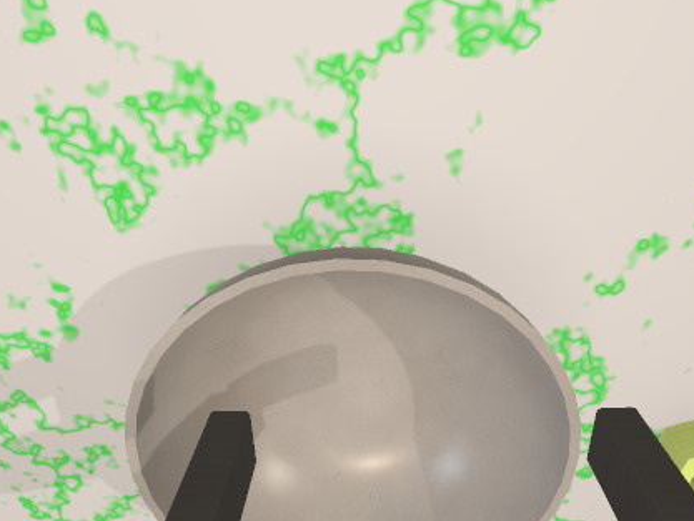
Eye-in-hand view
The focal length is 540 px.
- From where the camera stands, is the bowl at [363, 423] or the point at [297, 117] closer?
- The point at [297, 117]
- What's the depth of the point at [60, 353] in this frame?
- 195 mm
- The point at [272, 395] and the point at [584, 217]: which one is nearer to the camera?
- The point at [584, 217]
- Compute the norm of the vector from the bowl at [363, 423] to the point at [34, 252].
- 127 mm
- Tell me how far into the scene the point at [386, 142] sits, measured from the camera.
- 161 mm
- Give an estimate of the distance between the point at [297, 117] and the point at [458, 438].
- 125 mm
